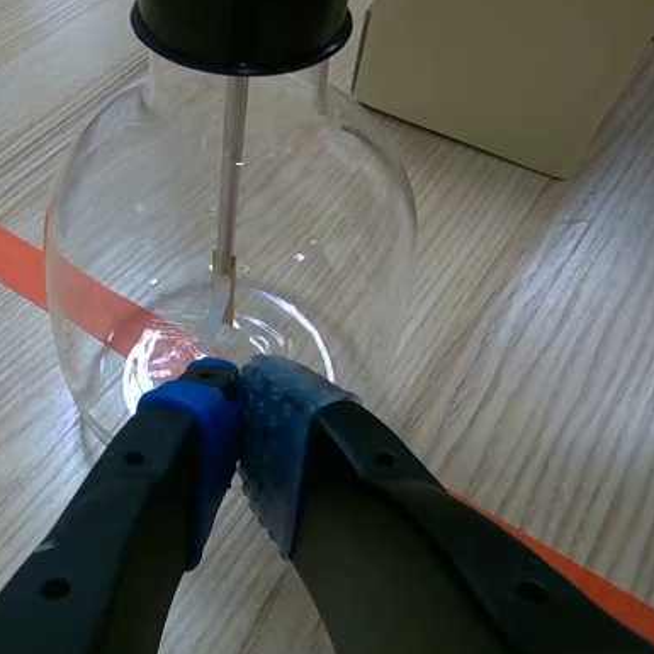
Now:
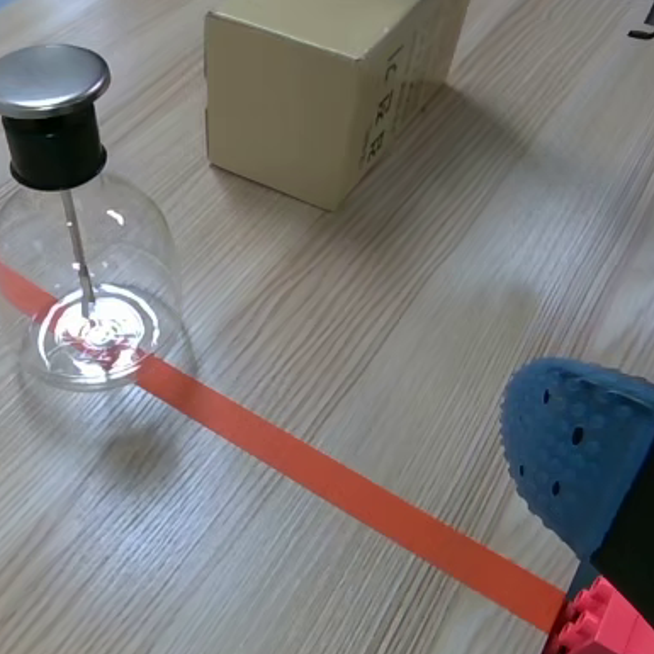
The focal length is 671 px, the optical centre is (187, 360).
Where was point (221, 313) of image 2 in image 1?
[425, 340]
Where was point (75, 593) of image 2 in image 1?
out of view
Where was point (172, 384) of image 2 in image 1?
hidden
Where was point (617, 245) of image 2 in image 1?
out of view
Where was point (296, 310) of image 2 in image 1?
[550, 338]
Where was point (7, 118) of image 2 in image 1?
out of view
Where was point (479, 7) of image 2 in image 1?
out of view
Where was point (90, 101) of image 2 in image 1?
out of view
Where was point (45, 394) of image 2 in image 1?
hidden
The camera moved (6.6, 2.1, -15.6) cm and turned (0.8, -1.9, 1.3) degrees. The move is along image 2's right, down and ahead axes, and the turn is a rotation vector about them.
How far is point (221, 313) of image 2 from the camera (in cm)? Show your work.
Match in image 1: (425, 340)
Lens distortion: small
With the camera's turn undone = (425, 340) rotated by (-0.8, 1.9, -1.3) degrees = (450, 343)
Disparity in x = 450 - 221 = 229 px
Pixels from centre = 450 - 187 = 263 px
Depth = (focal length * move right - pixels from centre * move ahead) / disparity = (671 * 6.6 - 263 * (-15.6)) / 229 = (4428.6 - (-4102.8)) / 229 = 8531.4 / 229 = 37.3 cm
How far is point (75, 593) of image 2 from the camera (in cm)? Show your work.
Match in image 1: out of view, so can't triangulate
Depth by eye ≈ 28.5 cm
